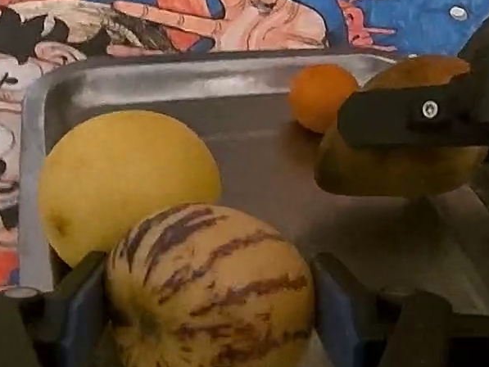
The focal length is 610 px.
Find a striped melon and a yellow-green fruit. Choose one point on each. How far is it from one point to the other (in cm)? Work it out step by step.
Striped melon: at (211, 298), depth ≈ 11.5 cm
Yellow-green fruit: at (115, 169), depth ≈ 17.2 cm
Difference in the image plane ≈ 3.4 cm
Depth difference = 17.2 − 11.5 = 5.7 cm
Distance = √(difference in the image plane² + depth difference²) = √(3.4² + 5.7²) = 6.6 cm
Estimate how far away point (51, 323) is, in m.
0.100
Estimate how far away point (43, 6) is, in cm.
35.5
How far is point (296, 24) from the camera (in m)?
0.343
